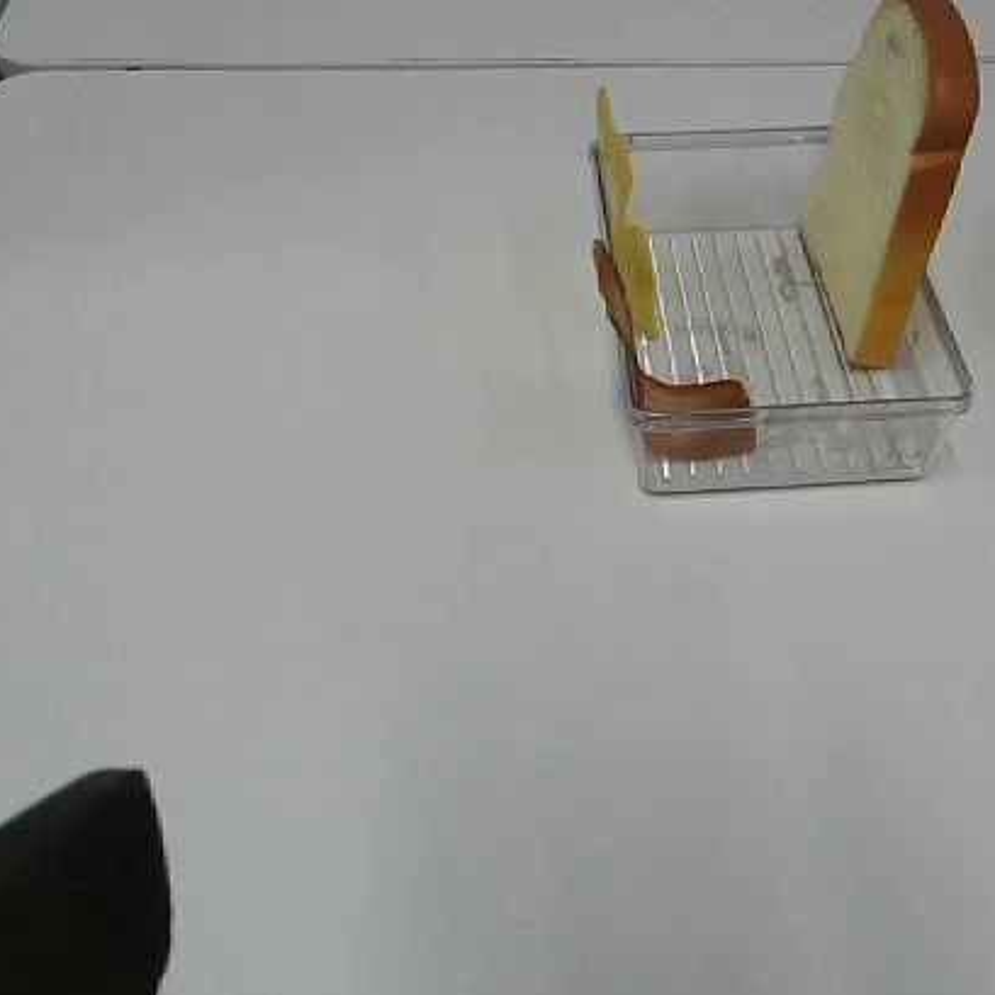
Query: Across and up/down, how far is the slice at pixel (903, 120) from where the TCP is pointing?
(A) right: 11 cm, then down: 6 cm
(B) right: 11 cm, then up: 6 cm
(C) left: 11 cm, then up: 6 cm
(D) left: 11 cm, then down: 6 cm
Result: (B) right: 11 cm, then up: 6 cm
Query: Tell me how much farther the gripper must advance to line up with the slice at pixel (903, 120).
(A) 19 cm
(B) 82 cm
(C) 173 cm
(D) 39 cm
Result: (D) 39 cm
